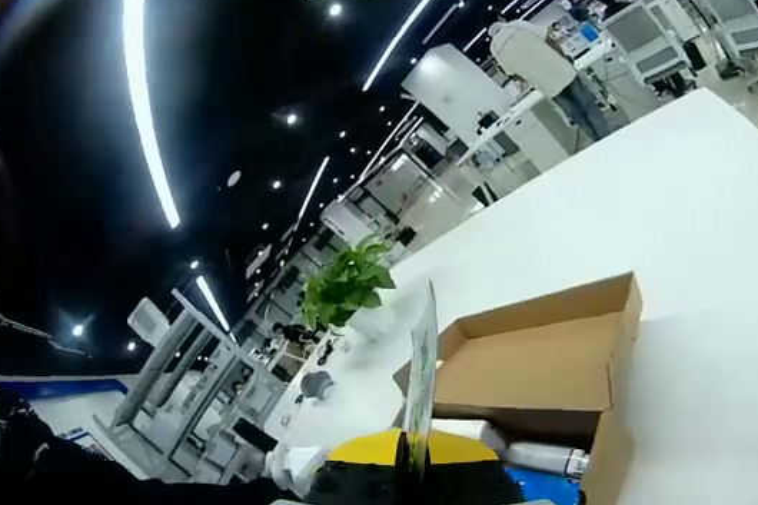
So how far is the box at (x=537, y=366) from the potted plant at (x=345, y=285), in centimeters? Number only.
70.1
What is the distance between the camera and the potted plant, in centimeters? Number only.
90.7
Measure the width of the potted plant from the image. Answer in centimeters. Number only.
19.7
